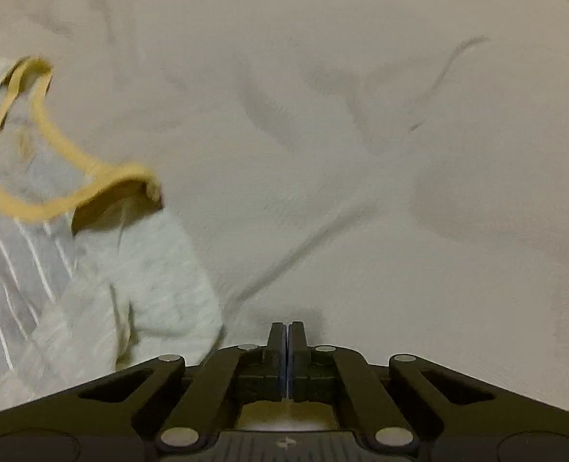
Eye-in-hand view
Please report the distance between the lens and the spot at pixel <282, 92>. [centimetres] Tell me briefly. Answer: About 24.5cm from the camera.
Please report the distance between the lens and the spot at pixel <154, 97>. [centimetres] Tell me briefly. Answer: About 24.2cm from the camera.
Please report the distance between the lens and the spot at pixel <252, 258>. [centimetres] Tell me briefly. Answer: About 18.2cm from the camera.
